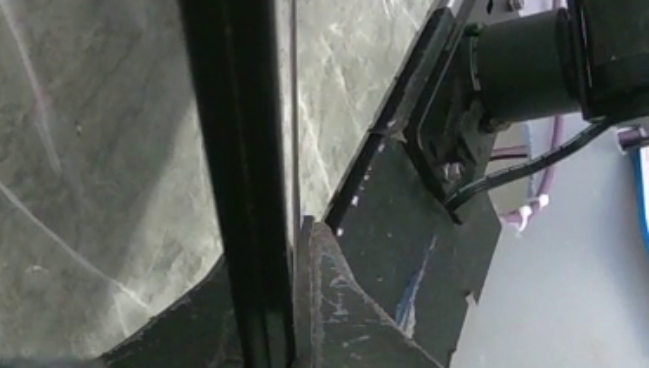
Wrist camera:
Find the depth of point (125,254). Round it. Roughly 0.24 meters
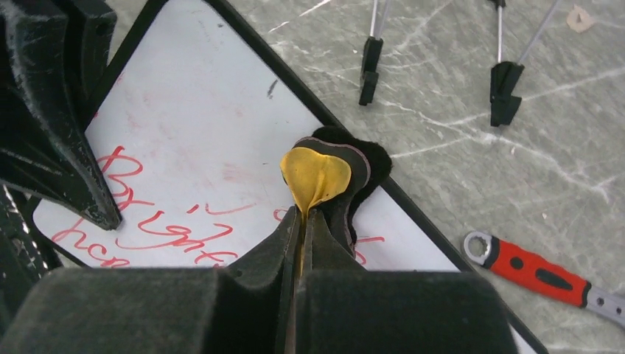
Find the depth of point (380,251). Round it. Roughly 0.17 meters
